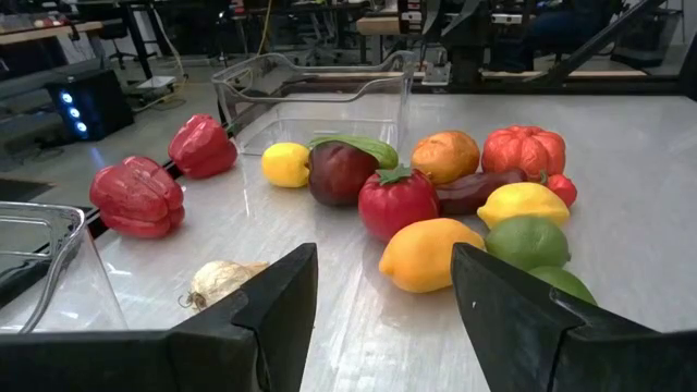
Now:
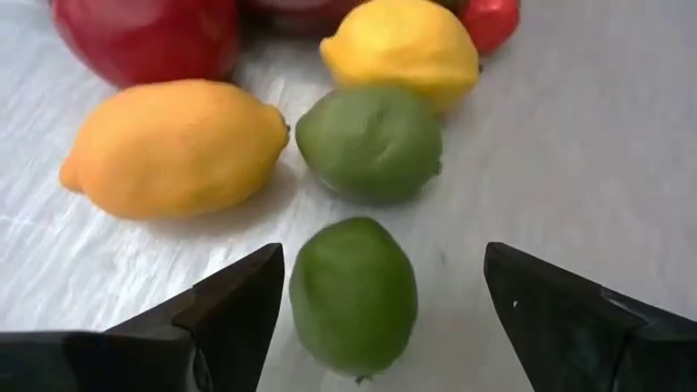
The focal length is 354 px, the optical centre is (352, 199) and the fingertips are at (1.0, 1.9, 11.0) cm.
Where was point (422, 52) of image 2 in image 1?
[537, 202]
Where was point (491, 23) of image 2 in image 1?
[562, 192]
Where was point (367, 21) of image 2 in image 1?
[505, 192]
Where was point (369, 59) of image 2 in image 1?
[512, 207]
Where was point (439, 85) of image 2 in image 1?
[551, 215]
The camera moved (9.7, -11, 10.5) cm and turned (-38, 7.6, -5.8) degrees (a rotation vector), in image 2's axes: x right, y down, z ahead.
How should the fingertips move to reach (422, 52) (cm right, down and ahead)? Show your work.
In image 1: (537, 202)
Lens distortion: small
Without the rotation = (537, 202) rotated by (38, -7.6, 5.8) degrees = (525, -40)
Disparity in x = 525 - 422 = 103 px
Pixels from centre = 525 - 352 = 173 px
Depth = (focal length * move right - pixels from centre * move ahead) / disparity = (354 * 9.7 - 173 * 10.5) / 103 = (3433.8 - 1816.5) / 103 = 1617.3 / 103 = 15.7 cm
Right of the camera = (x - centre x) * depth / focal length = (422 - 352) * 15.7 / 354 = 3.1 cm
Down from the camera = (y - centre y) * depth / focal length = (52 - 199) * 15.7 / 354 = -6.5 cm
Offset = (right, down, depth) - fingertips = (3.1, -6.5, 15.7) - (1.0, 1.9, 11.0) = (2.1, -8.4, 4.7) cm
Between the fingers? no
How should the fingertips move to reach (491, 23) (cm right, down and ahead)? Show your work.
In image 1: (562, 192)
Lens distortion: small
Without the rotation = (562, 192) rotated by (38, -7.6, 5.8) degrees = (557, -50)
Disparity in y = -50 - 23 = -73 px
Pixels from centre = -50 - 199 = -249 px
Depth = (focal length * move down - pixels from centre * move ahead) / disparity = (354 * (-11) - (-249) * 10.5) / (-73) = (-3894 - (-2614.5)) / (-73) = -1279.5 / (-73) = 17.5 cm
Right of the camera ≈ 7.0 cm
Down from the camera ≈ -8.8 cm
Offset = (right, down, depth) - fingertips = (7.0, -8.8, 17.5) - (1.0, 1.9, 11.0) = (6.0, -10.7, 6.5) cm
Between the fingers? no
